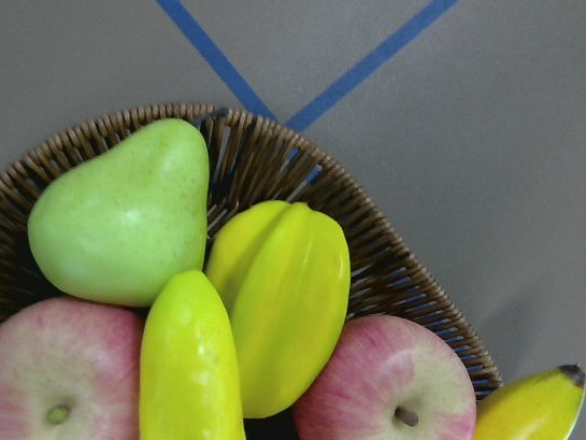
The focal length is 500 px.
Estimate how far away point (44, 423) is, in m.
0.186
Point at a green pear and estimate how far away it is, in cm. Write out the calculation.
Location: (118, 225)
Edge pixels: (45, 275), (208, 179)
Size in pixels = √((208 − 45)² + (275 − 179)²) = 189 px
True size ≈ 8.0 cm
Distance from the camera = focal length × true size / size in pixels = 500 × 8.0 / 189 = 21.2 cm
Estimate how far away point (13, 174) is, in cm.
22.3
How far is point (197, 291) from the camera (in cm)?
18.7
